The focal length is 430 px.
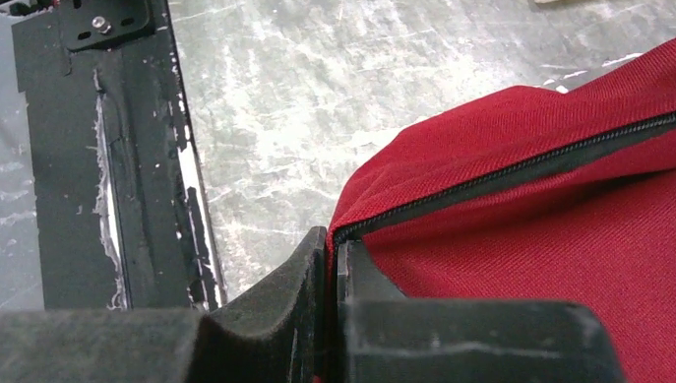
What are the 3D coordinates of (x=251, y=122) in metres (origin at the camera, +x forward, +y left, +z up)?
(0.305, 0.061, 0.049)

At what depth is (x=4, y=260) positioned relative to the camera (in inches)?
11.72

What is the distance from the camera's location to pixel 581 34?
291 mm

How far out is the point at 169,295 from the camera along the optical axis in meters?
0.278

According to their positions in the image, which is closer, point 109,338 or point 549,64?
point 109,338

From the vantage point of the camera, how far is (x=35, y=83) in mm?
332

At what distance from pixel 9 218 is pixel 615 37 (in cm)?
44.4

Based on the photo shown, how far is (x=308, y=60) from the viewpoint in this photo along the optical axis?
0.313 meters

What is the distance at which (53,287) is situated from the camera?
0.287m

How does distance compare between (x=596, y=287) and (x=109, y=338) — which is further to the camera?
(x=596, y=287)

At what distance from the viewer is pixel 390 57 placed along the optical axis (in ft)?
1.000

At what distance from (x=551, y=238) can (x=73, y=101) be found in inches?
13.27

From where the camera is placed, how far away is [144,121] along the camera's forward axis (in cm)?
31.5

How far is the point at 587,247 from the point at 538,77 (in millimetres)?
140

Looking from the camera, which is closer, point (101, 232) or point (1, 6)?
point (101, 232)

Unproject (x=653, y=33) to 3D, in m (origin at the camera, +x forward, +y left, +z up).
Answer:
(0.285, -0.220, 0.109)

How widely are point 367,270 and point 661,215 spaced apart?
0.571 ft

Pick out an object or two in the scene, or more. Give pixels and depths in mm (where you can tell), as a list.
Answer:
- closed black zipper (537,163)
- black base rail (114,149): 311 mm
